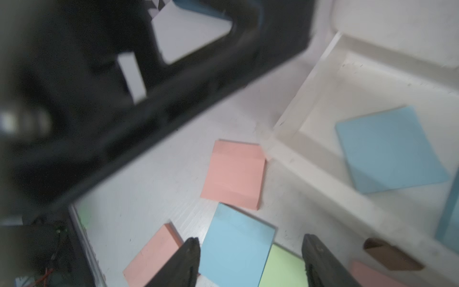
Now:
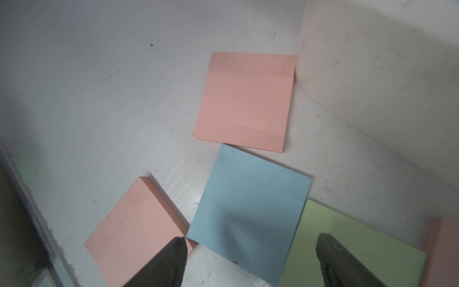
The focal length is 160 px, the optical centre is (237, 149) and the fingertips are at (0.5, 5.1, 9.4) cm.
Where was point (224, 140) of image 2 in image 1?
[220, 200]
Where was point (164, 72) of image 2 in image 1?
[184, 150]
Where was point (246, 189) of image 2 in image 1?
[233, 235]
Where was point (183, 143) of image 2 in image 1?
[193, 200]
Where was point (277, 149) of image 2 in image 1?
[253, 207]
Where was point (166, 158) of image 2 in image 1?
[181, 210]
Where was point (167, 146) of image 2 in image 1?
[183, 201]
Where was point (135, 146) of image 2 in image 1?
[162, 201]
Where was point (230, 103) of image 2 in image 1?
[225, 174]
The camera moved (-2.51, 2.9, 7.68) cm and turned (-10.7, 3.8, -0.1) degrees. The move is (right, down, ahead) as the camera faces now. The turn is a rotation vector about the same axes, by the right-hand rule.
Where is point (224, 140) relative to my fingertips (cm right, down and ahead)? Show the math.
Match in image 1: (220, 200)
Lens distortion: small, but non-square pixels can throw off triangulation
Depth ≈ 13.8 cm
Right of the camera ≈ -1.1 cm
Down from the camera ≈ -0.6 cm
Offset = (right, down, depth) - fingertips = (-1.1, -0.6, 13.8) - (0.5, 5.1, 9.4) = (-1.6, -5.7, 4.4) cm
Between the fingers? no
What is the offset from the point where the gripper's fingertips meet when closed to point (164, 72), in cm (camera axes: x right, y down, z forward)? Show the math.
Match in image 1: (184, 150)
Lens distortion: small, but non-square pixels can throw off triangulation
Depth ≈ 16.3 cm
Right of the camera ≈ -7.5 cm
Down from the camera ≈ -7.3 cm
Offset = (right, down, depth) - fingertips = (-7.5, -7.3, 16.3) - (0.5, 5.1, 9.4) = (-8.0, -12.4, 6.9) cm
Between the fingers? no
